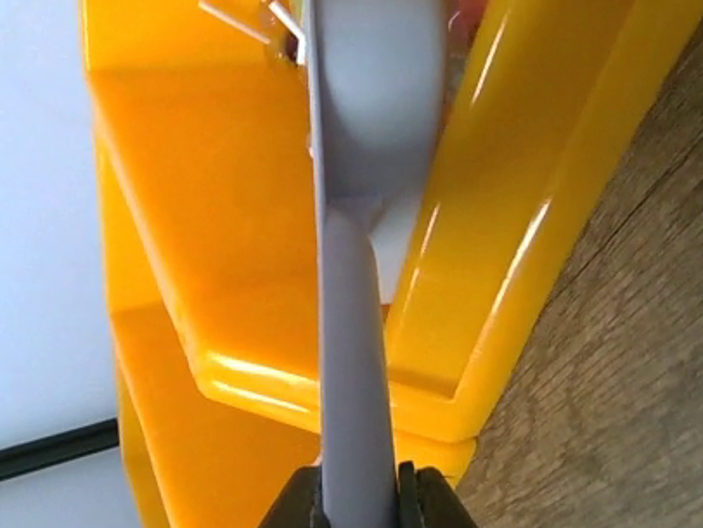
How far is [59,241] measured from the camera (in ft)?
1.855

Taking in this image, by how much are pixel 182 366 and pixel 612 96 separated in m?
0.230

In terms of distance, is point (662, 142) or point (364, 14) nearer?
point (364, 14)

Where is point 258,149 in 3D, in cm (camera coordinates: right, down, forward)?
(-3.0, -3.7, 22.2)

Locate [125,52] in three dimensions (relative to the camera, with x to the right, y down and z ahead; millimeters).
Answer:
(-80, -74, 237)

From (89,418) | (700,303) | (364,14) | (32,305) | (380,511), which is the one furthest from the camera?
(89,418)

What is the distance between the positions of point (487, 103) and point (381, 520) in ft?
0.221

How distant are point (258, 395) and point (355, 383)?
0.076 m

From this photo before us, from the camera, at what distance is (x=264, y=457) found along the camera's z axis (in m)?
0.269

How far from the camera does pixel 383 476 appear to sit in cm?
8.1

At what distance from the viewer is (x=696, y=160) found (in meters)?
0.131

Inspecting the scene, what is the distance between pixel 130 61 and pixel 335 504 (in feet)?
0.675

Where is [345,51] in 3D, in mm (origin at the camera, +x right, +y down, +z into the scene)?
(-1, -35, 110)

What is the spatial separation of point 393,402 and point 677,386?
2.42 inches

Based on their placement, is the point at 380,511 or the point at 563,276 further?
the point at 563,276

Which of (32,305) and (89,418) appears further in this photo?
(89,418)

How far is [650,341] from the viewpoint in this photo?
14.9 centimetres

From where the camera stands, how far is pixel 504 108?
0.360 feet

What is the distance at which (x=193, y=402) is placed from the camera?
0.280 meters

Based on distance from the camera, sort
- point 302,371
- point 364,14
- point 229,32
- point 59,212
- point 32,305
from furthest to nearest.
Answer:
point 32,305
point 59,212
point 229,32
point 302,371
point 364,14

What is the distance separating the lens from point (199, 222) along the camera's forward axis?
0.631 ft

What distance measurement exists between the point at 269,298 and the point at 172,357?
13.8 cm

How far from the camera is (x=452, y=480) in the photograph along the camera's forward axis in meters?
0.155
